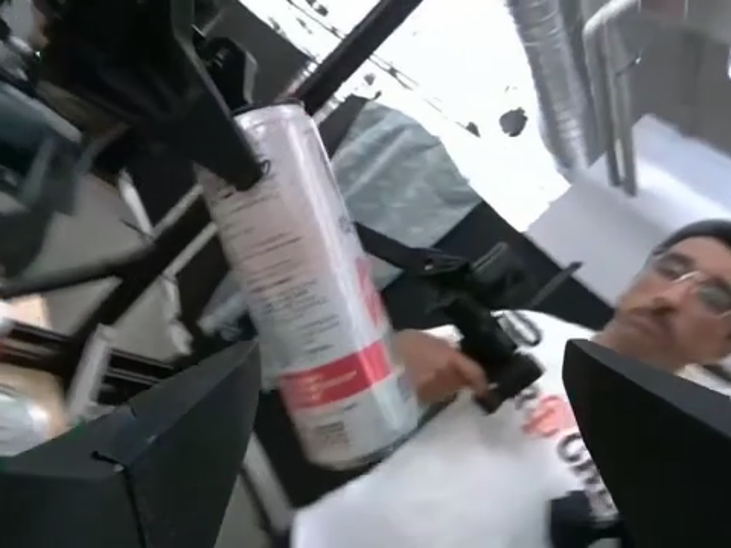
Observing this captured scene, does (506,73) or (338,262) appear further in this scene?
(506,73)

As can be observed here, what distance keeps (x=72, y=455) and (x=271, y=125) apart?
0.17 metres

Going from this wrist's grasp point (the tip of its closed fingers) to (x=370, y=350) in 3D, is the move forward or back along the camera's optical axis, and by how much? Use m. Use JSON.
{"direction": "forward", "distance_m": 0.104}

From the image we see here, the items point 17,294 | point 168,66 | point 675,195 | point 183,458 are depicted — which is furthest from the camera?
point 675,195

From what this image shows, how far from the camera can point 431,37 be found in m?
4.20

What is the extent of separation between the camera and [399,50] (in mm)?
4293

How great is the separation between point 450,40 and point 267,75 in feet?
5.66

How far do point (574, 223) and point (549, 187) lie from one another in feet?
1.20

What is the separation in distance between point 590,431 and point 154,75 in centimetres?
18.3

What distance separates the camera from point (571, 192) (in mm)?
3907

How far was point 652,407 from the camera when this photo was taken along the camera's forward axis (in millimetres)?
77

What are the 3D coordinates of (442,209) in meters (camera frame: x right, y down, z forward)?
(0.370, -0.311, 2.375)

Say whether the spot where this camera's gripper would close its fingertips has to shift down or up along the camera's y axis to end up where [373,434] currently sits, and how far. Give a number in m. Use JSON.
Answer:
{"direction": "down", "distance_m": 0.050}

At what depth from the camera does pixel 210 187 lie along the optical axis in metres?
0.21

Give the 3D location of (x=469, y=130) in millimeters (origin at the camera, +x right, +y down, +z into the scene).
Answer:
(882, -1216, 4168)

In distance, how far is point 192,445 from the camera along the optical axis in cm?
7.5

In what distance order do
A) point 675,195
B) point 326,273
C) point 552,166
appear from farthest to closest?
1. point 552,166
2. point 675,195
3. point 326,273

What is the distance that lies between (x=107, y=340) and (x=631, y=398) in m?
0.79

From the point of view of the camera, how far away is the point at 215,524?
0.09 meters

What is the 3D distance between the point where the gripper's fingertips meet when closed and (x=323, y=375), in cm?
11.1

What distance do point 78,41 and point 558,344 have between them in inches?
23.69

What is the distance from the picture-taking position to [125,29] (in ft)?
0.56

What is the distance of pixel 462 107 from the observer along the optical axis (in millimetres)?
4186

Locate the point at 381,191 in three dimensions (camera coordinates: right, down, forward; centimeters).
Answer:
(8.0, -41.1, 245.6)

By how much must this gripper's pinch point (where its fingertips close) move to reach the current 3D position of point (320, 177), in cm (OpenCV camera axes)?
(-3.1, -6.1, 10.3)

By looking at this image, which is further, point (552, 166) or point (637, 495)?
point (552, 166)

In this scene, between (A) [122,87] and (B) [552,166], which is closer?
(A) [122,87]
